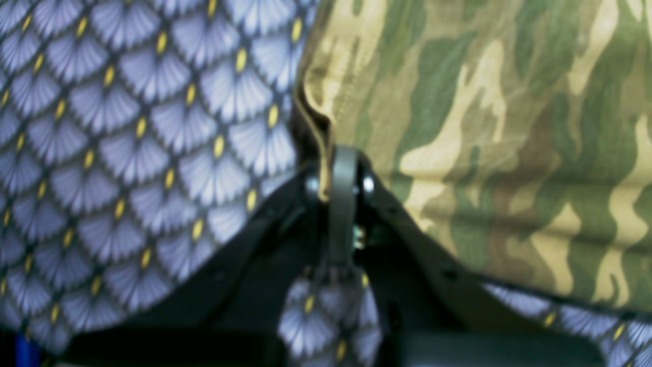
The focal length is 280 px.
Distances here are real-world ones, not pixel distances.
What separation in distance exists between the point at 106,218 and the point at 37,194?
0.123ft

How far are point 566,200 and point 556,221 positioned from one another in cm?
1.1

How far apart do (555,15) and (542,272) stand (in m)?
0.117

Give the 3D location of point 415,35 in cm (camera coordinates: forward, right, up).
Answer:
(12.0, 3.7, 6.6)

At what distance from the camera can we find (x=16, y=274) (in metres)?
0.133

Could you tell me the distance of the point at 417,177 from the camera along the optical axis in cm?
11.8

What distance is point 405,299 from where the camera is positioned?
7.0 cm

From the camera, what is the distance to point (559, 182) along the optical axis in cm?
12.1

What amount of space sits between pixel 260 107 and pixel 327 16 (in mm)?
49

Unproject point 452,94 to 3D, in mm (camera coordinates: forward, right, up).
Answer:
(122, 53, 41)

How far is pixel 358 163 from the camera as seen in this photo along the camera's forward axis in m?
0.098

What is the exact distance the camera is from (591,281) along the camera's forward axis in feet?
0.381

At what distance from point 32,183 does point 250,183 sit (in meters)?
0.108

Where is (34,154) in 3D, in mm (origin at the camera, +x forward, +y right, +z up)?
(130, -142, 15)

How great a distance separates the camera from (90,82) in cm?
12.7

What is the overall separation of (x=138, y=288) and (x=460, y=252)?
14.7 centimetres

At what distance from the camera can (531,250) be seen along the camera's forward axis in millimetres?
119

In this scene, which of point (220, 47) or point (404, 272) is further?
point (220, 47)

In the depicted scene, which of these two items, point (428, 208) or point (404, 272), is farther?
point (428, 208)

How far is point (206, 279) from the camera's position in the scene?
0.060 metres
